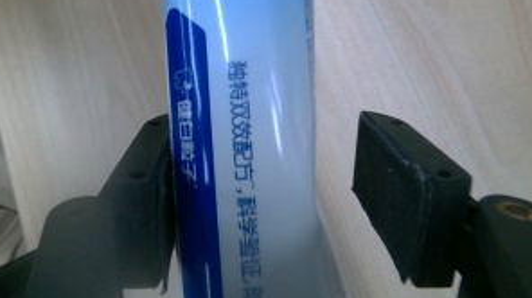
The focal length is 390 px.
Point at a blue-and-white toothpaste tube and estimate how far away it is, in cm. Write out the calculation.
Pixel: (259, 275)
Edges: (172, 125), (313, 112)
Size in the image = sqrt((313 - 172)^2 + (125 - 112)^2) = 142 px
Real size: about 2.8 cm
Depth = focal length * real size / size in the image = 390 * 2.8 / 142 = 7.7 cm
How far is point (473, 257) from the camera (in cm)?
6.7
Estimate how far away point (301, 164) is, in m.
0.074
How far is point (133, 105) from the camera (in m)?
0.205
